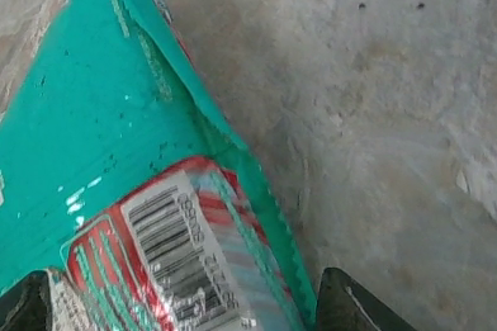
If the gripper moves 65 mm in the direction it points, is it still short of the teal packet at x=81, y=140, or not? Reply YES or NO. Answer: NO
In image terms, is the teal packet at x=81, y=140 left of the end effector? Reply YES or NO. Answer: YES
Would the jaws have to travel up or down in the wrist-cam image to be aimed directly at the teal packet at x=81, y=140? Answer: Up
